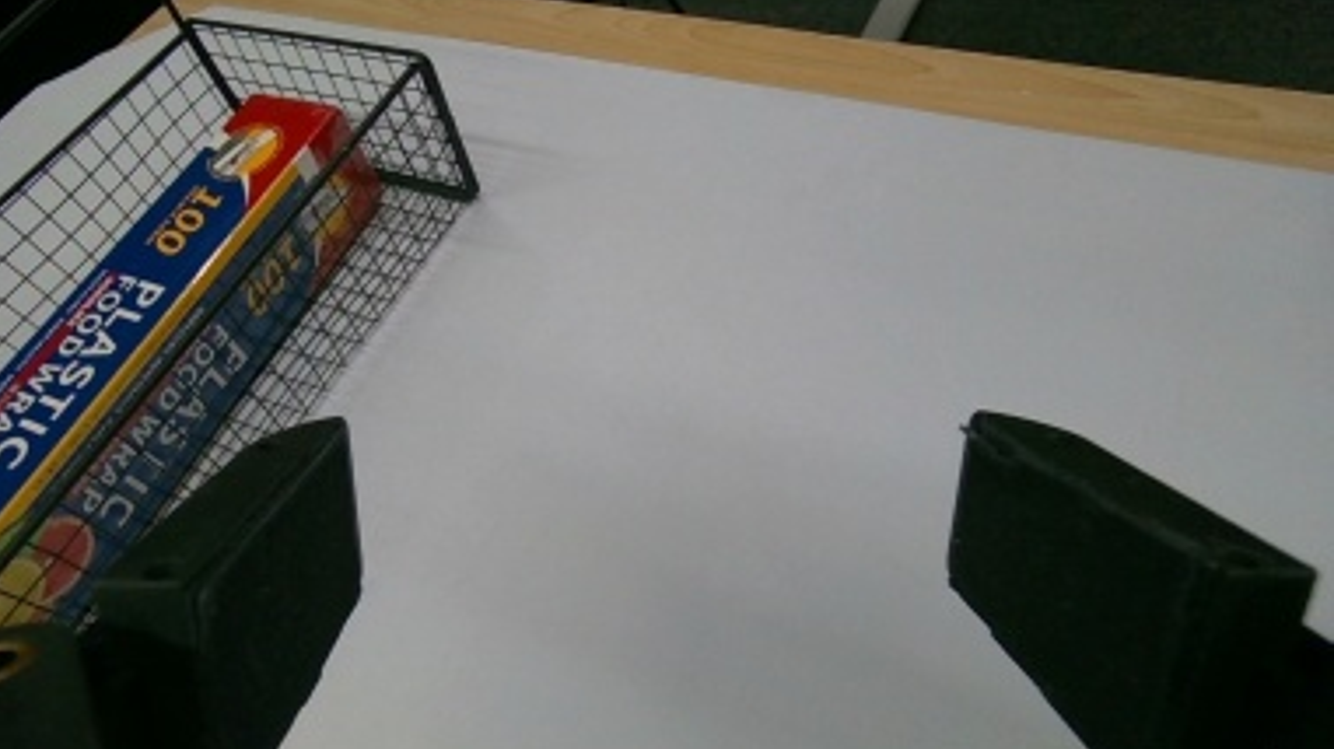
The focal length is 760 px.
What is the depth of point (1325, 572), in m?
0.229
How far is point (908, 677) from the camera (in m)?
0.234
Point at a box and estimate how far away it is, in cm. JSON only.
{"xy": [180, 288], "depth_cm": 29.2}
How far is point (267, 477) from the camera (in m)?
0.078
